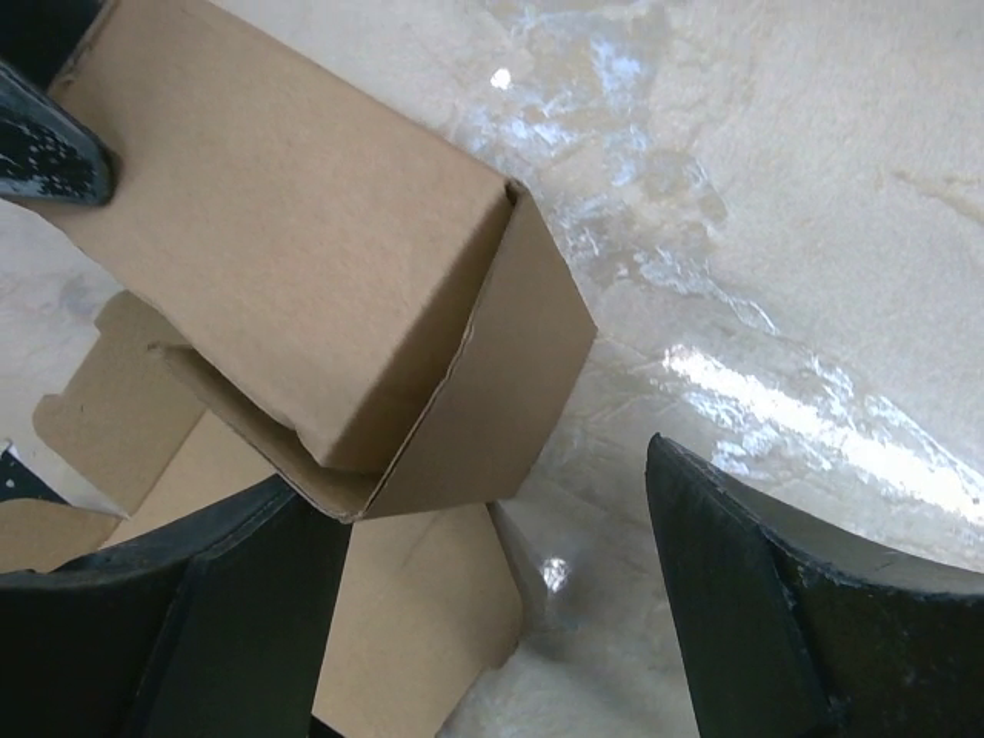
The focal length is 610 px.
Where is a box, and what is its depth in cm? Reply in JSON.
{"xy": [371, 295], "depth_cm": 10.1}
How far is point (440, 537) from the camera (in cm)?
19.7
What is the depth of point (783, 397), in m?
0.176
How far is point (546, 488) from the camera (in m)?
0.191
